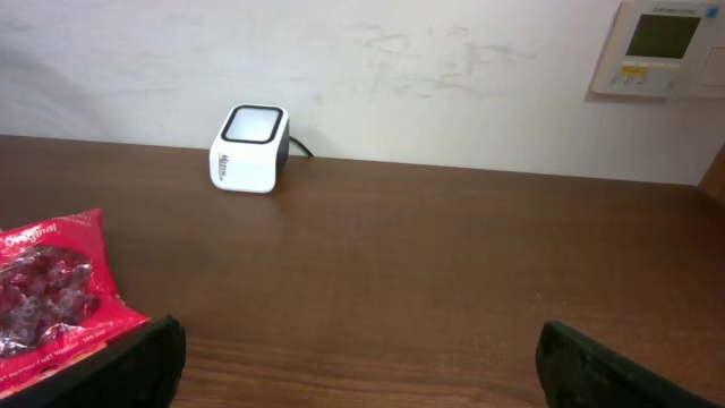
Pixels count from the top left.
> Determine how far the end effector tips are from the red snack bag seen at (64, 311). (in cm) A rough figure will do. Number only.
27
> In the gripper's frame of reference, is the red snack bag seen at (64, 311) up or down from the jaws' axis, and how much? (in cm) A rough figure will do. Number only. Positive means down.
10
